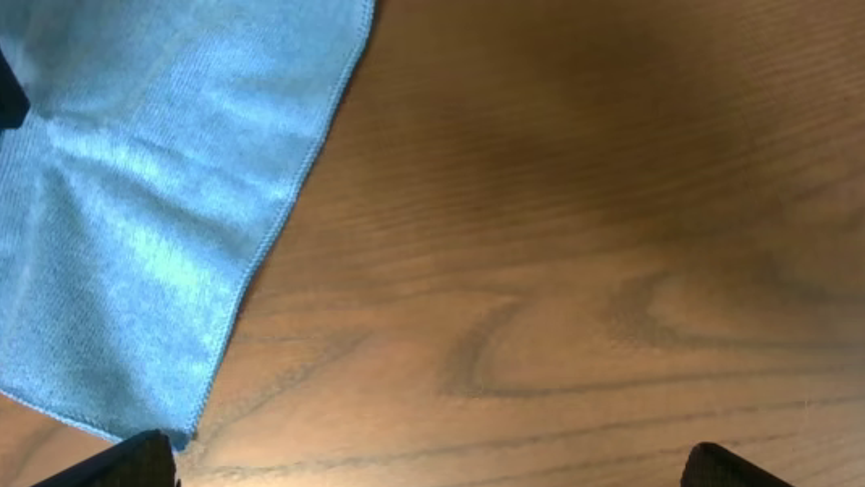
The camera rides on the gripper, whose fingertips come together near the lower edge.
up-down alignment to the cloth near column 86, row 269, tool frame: down by 3.0 centimetres
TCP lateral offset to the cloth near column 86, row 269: left by 17.4 centimetres
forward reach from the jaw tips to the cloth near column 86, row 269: 17.3 centimetres
